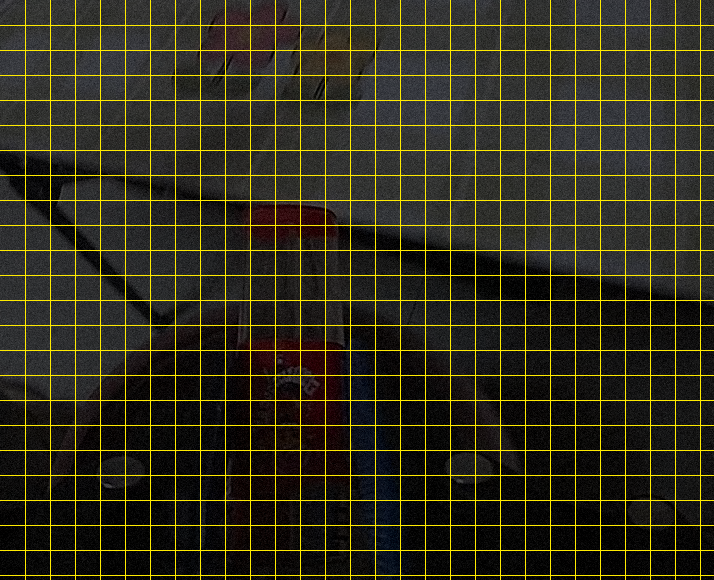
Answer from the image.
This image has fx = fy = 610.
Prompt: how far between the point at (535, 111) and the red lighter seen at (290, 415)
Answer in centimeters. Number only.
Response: 12.2

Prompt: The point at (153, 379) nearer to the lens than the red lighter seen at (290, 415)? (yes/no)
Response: no

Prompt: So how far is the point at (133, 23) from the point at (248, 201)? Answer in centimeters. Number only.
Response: 12.2

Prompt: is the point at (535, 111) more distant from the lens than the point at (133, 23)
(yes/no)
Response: no

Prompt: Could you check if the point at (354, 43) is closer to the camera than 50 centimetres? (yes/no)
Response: yes

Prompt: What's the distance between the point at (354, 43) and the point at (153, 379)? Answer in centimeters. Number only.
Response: 23.1

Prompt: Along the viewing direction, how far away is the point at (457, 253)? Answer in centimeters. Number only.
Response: 16.6

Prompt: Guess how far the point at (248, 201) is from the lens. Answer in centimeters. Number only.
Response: 18.3

